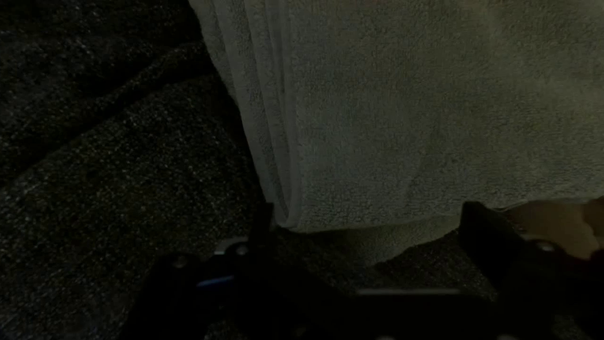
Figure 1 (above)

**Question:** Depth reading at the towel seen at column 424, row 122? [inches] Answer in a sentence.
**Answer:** In camera coordinates, the towel seen at column 424, row 122 has a depth of 8.0 inches.

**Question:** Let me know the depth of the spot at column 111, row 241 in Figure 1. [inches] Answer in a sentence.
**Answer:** The distance between the camera and the spot at column 111, row 241 in Figure 1 comes out to 7.4 inches.

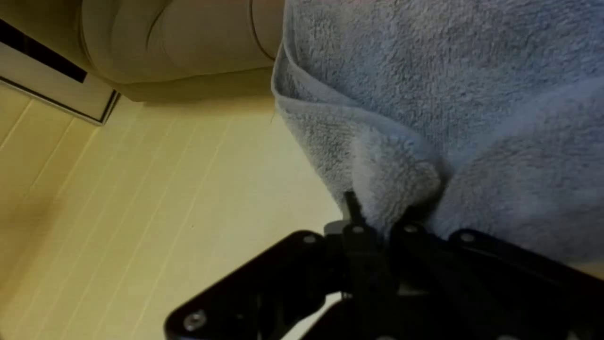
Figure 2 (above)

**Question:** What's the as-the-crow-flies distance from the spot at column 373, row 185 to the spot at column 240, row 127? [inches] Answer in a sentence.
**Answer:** The estimated distance from the spot at column 240, row 127 to the spot at column 373, row 185 is 14.5 inches.

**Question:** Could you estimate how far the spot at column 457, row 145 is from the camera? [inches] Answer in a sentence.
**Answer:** The spot at column 457, row 145 has a depth from the camera of 5.7 inches.

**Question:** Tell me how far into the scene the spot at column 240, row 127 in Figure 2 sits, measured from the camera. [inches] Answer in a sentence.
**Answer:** Looking through the camera, the spot at column 240, row 127 in Figure 2 is about 19.0 inches away.

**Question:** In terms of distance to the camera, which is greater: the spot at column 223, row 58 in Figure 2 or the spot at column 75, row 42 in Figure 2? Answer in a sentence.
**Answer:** Between the spot at column 223, row 58 in Figure 2 and the spot at column 75, row 42 in Figure 2, the one lying at greater depth is the spot at column 75, row 42 in Figure 2.

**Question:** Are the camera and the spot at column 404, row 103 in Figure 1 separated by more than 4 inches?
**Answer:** Yep.

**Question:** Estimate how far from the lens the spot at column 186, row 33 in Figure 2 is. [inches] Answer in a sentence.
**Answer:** Seen from the camera, the spot at column 186, row 33 in Figure 2 lies at a depth of 14.4 inches.

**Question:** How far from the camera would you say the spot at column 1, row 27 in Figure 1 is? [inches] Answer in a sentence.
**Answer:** The spot at column 1, row 27 in Figure 1 is at a depth of 8.4 inches.

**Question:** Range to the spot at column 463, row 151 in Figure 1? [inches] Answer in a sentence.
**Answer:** Looking through the camera, the spot at column 463, row 151 in Figure 1 is about 8.1 inches away.

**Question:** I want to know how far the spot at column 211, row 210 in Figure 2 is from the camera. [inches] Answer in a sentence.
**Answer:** The spot at column 211, row 210 in Figure 2 has a depth from the camera of 17.5 inches.

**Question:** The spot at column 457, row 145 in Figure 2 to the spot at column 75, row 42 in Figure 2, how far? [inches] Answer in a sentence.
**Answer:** The distance separating the spot at column 457, row 145 in Figure 2 and the spot at column 75, row 42 in Figure 2 is roughly 20.2 inches.

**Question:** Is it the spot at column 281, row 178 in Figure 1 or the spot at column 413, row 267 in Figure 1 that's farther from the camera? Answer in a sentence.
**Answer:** Of the two, the spot at column 281, row 178 in Figure 1 and the spot at column 413, row 267 in Figure 1, the farther is the spot at column 413, row 267 in Figure 1.

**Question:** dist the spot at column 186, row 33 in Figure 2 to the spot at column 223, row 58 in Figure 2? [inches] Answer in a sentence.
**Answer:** From the spot at column 186, row 33 in Figure 2 to the spot at column 223, row 58 in Figure 2 it is 1.8 inches.

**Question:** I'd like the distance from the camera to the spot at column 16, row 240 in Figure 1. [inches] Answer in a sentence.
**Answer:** The depth at the spot at column 16, row 240 in Figure 1 is 6.8 inches.

